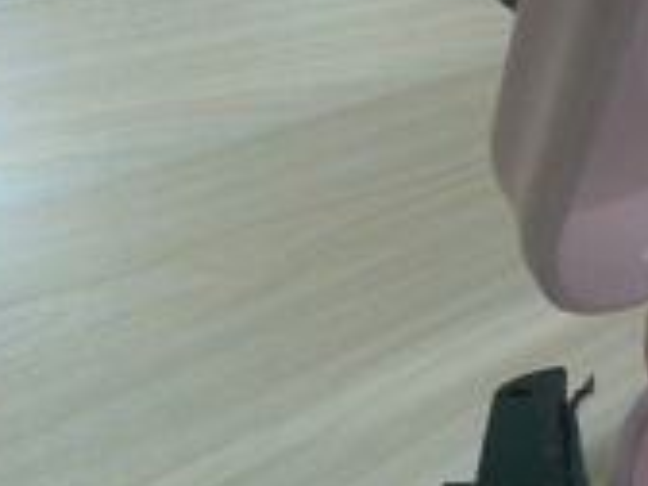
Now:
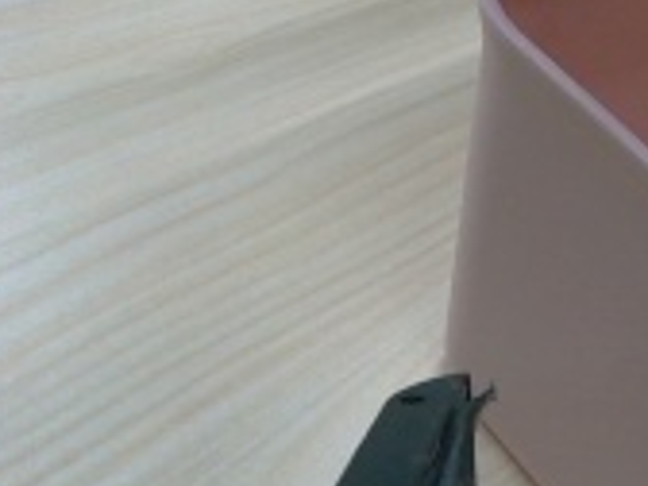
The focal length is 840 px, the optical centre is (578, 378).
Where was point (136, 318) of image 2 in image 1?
out of view
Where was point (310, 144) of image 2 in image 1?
[375, 379]
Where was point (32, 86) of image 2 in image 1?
[71, 301]
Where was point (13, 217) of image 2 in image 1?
[24, 483]
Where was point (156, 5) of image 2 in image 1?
[221, 192]
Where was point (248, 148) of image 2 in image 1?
[304, 385]
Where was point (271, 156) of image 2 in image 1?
[330, 395]
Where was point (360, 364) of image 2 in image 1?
out of view
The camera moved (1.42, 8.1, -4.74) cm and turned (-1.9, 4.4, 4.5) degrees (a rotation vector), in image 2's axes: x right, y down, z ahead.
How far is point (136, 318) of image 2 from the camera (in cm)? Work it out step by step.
Same point in image 1: out of view, so can't triangulate
Depth ≈ 24.4 cm
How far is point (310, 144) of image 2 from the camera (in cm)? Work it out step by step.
Same point in image 1: (375, 379)
Lens distortion: small
With the camera's turn undone = (375, 379) rotated by (1.9, -4.4, -4.5) degrees = (305, 370)
Shift in y = 370 - 144 = 226 px
Pixels from centre = 370 - 378 = -8 px
Depth = (focal length * move down - pixels from centre * move ahead) / shift = (840 * 8.1 - (-8) * (-4.74)) / 226 = (6804 - 37.92) / 226 = 6766.08 / 226 = 29.9 cm
